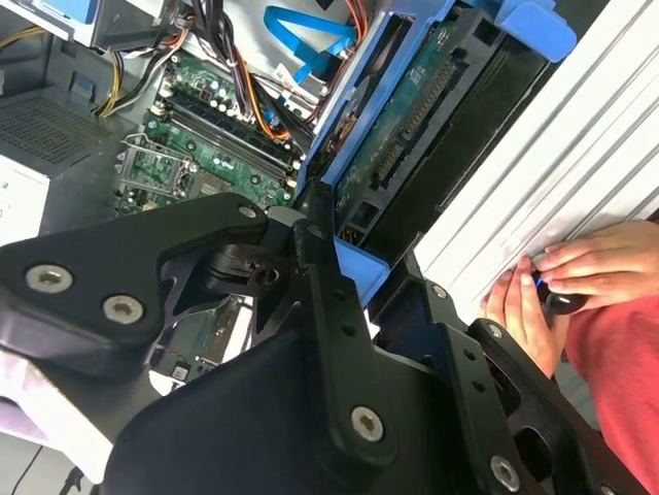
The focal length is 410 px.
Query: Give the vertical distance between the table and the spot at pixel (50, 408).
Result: It's 392 mm up.
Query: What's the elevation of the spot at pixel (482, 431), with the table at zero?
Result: Its height is 385 mm.
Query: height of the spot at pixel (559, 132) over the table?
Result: Its height is 0 mm.
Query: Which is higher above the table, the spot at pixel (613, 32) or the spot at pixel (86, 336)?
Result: It's the spot at pixel (86, 336).
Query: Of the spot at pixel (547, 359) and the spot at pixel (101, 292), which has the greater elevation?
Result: It's the spot at pixel (101, 292).
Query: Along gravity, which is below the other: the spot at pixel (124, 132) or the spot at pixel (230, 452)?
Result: The spot at pixel (124, 132) is lower.
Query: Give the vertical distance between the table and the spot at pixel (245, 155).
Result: It's 17 mm up.
